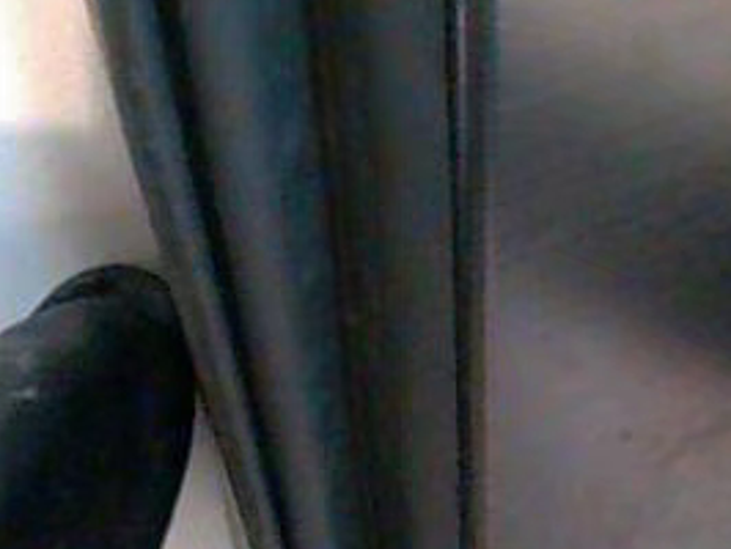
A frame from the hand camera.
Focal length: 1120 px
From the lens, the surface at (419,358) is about 3 inches away.
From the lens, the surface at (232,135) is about 3 inches away.
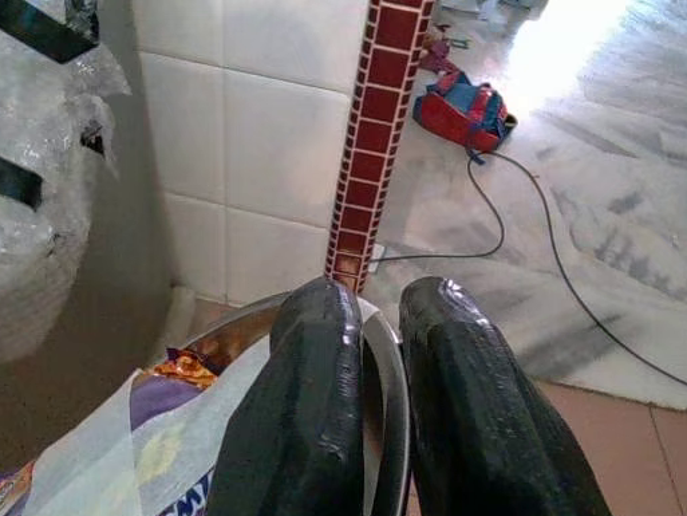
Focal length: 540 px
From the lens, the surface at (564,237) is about 52 inches away.
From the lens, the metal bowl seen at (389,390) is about 4 inches away.
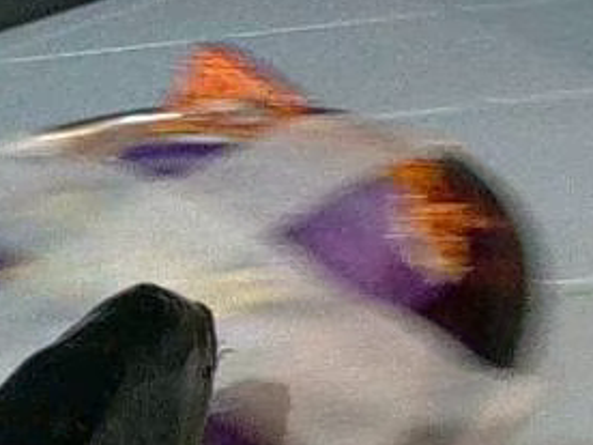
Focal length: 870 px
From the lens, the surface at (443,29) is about 16 inches away.
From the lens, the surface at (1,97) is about 15 inches away.
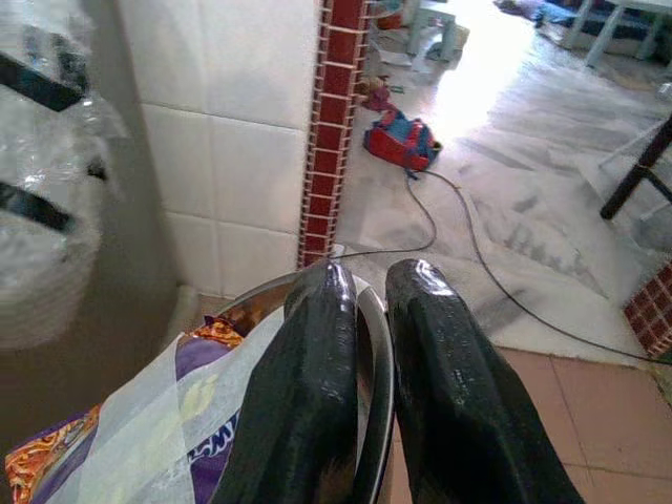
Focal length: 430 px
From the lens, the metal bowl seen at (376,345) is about 3 inches away.
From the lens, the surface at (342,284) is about 3 inches away.
